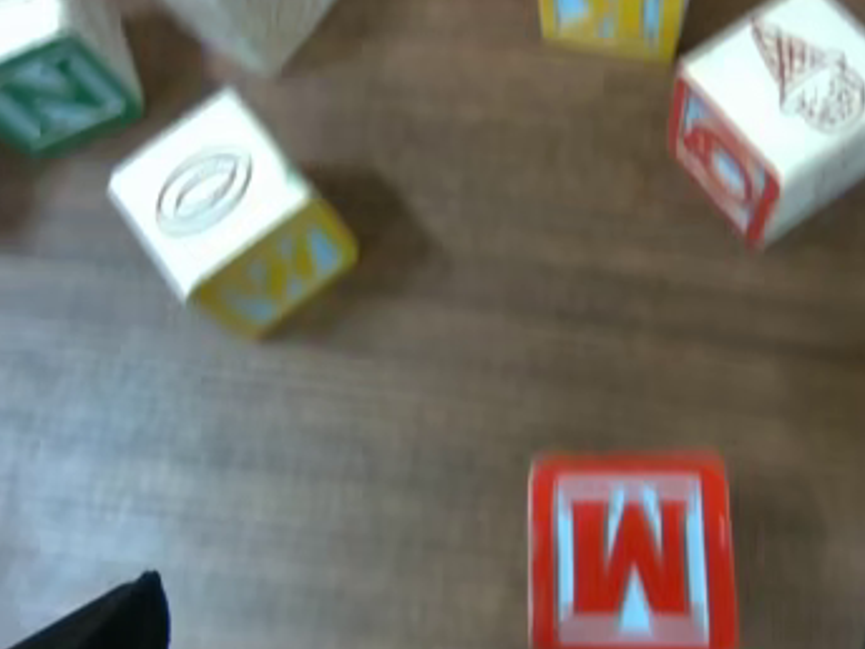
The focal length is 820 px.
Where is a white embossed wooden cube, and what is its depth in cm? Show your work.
Pixel: (247, 240)
Endpoints: (164, 134), (296, 306)
Apparent size = sqrt((296 - 164)^2 + (306 - 134)^2) = 217 px
True size ≈ 4.1 cm
Distance from the camera = focal length * true size / apparent size = 820 * 4.1 / 217 = 15.5 cm
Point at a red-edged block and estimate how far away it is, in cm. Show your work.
Pixel: (632, 557)
Endpoints: (531, 560), (732, 560)
Apparent size = 732 - 531 = 201 px
True size ≈ 3.0 cm
Distance from the camera = focal length * true size / apparent size = 820 * 3.0 / 201 = 12.2 cm
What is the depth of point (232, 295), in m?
0.154
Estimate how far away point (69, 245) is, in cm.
18.3
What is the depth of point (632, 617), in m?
0.119
